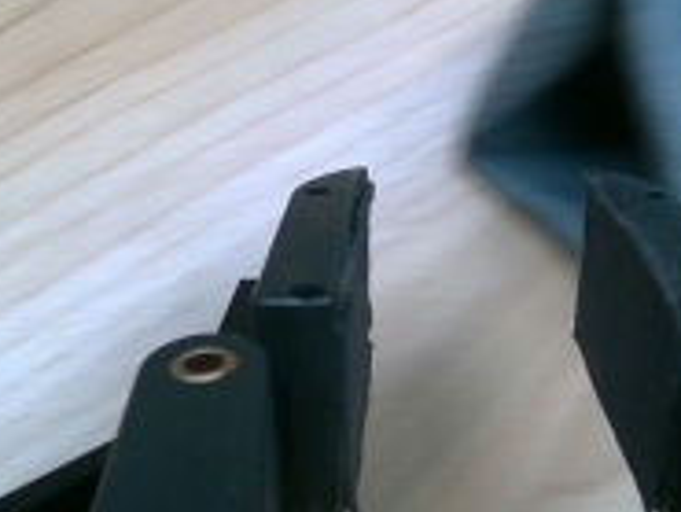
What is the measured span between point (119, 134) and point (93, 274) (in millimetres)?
27

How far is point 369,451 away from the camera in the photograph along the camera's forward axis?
12.5 centimetres

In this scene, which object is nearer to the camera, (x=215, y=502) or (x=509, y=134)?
(x=215, y=502)

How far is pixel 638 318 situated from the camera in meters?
0.08

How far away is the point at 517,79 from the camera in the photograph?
143mm

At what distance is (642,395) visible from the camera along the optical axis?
7.7cm

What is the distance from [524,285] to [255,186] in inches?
1.96

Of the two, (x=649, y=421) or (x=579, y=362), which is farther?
(x=579, y=362)

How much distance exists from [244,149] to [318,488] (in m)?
0.08

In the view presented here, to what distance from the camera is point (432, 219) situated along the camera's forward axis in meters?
0.14

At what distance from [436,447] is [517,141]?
5.7 cm

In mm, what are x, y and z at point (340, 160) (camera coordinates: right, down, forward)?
(0, -17, 144)

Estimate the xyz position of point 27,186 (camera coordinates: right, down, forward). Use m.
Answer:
(-0.053, -0.012, 0.141)

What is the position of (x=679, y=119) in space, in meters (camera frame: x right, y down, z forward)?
(0.055, -0.022, 0.125)

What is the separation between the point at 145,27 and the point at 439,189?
65 millimetres

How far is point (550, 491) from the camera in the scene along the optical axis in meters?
0.12

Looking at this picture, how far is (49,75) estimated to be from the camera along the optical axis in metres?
0.15

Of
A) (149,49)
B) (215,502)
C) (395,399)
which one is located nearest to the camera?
(215,502)

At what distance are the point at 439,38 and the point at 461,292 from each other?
0.174 feet

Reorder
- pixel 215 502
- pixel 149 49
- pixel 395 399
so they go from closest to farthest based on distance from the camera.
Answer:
pixel 215 502 → pixel 395 399 → pixel 149 49

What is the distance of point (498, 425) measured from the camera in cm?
12.6

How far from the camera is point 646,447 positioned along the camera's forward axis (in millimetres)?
76

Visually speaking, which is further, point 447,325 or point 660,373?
point 447,325
